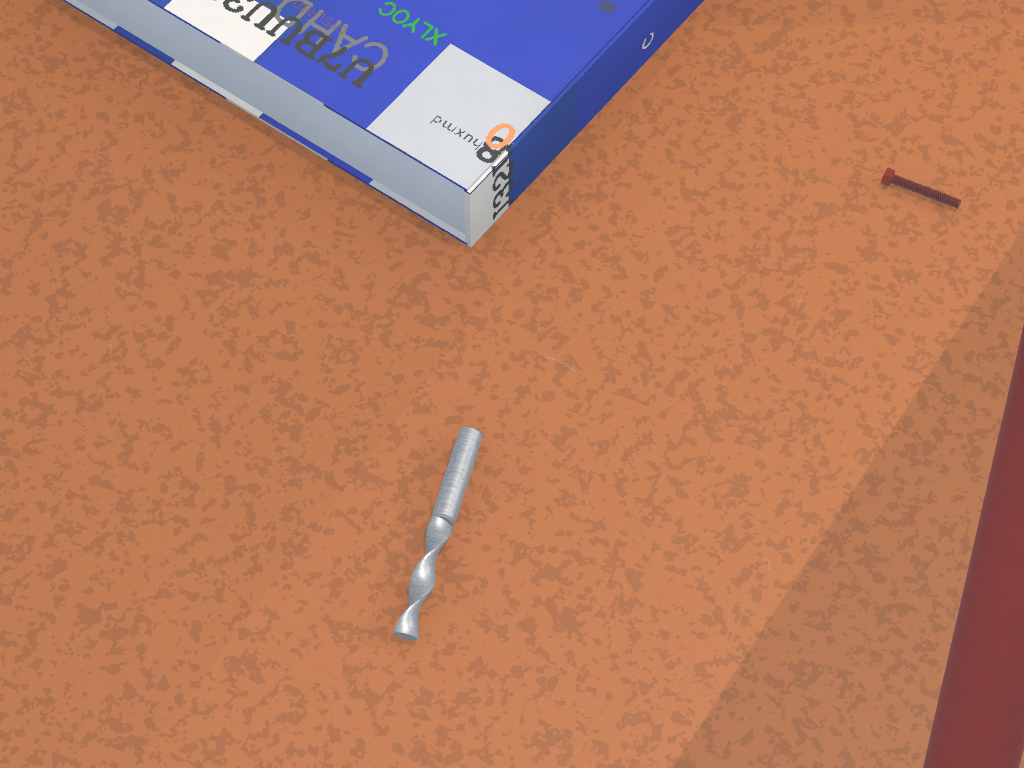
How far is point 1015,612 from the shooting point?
572 mm

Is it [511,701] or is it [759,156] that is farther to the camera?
[759,156]

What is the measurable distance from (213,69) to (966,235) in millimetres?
219

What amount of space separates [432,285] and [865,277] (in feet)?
0.392

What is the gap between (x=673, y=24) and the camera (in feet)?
3.108

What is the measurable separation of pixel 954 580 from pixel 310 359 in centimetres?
18.3

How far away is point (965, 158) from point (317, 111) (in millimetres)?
184

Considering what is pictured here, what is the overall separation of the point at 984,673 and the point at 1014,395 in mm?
81

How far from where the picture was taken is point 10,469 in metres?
0.865

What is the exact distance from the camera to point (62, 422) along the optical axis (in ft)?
2.865

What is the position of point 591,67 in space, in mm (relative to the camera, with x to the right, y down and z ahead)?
(22, -88, 912)

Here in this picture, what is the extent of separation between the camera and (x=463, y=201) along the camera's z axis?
0.896 metres

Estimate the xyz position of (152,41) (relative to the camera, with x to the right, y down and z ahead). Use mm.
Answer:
(-104, -99, 944)

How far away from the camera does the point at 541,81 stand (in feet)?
2.976

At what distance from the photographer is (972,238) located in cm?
90.9

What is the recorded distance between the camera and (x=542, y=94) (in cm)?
90.5

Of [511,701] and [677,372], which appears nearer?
[511,701]

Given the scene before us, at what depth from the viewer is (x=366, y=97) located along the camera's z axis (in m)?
0.904

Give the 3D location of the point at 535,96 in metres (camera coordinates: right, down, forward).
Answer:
(0.007, -0.080, 0.904)

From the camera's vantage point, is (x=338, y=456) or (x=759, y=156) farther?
(x=759, y=156)

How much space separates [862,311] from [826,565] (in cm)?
8.3
